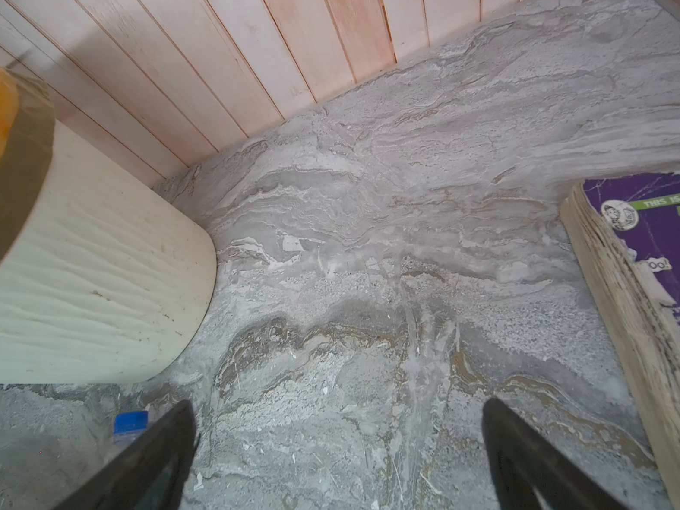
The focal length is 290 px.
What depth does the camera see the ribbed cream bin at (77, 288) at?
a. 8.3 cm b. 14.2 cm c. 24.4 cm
c
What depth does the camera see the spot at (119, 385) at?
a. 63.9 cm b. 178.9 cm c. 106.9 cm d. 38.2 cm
d
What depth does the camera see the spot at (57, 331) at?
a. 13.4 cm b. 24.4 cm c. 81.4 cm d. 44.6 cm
b
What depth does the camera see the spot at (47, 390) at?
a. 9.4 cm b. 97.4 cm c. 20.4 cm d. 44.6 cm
d
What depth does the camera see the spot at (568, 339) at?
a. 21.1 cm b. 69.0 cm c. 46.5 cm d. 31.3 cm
a
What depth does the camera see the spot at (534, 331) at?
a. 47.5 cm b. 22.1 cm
b
